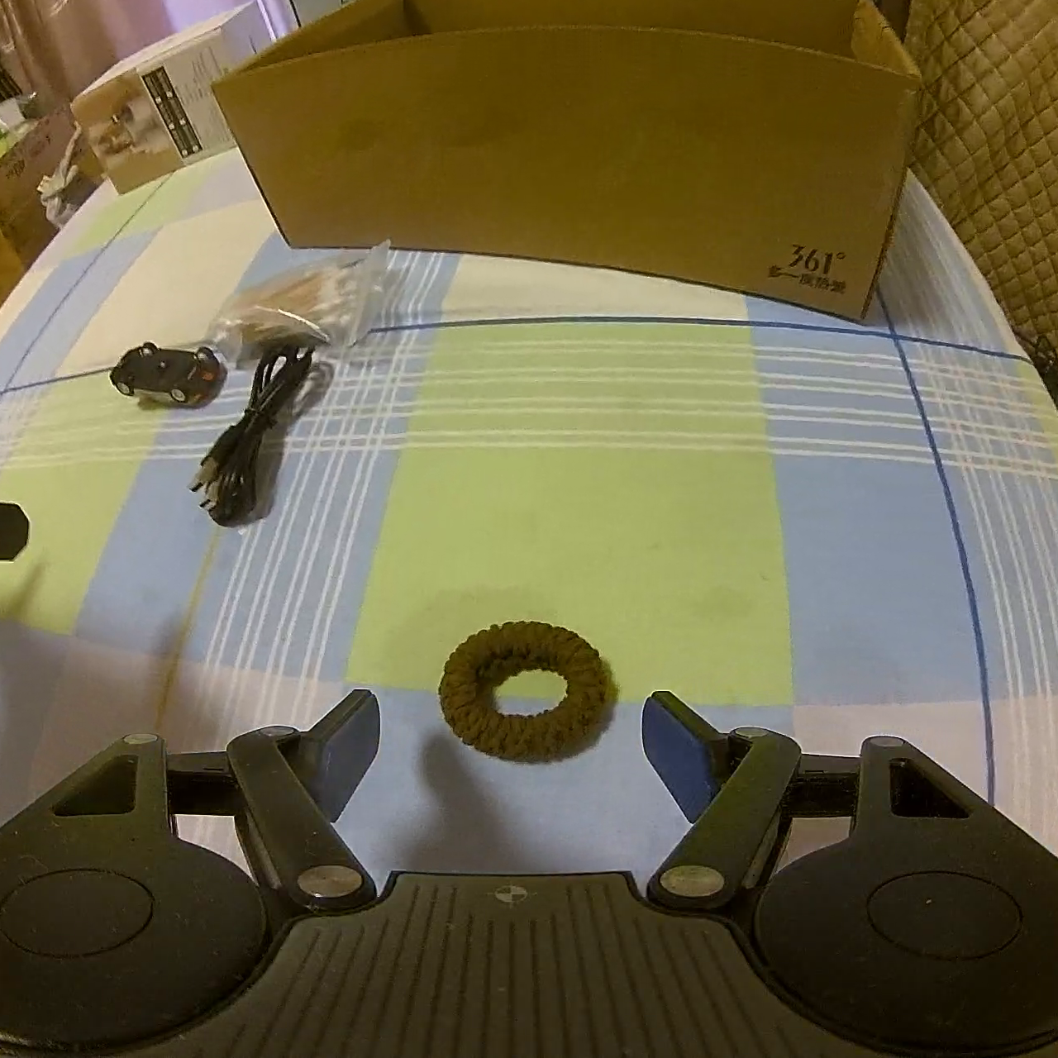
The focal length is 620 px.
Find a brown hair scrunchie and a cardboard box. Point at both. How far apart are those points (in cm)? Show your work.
Brown hair scrunchie: pixel (491, 656), depth ≈ 19.3 cm
Cardboard box: pixel (702, 134), depth ≈ 19.7 cm
Offset across the image ≈ 21.6 cm
Depth offset = 19.7 - 19.3 = 0.4 cm
Total distance = √(offset across the image² + depth offset²) = √(21.6² + 0.4²) = 21.6 cm
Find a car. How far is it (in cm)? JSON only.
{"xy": [178, 377], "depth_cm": 28.1}
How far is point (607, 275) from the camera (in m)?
0.284
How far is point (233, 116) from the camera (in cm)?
24.8
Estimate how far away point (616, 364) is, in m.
0.255
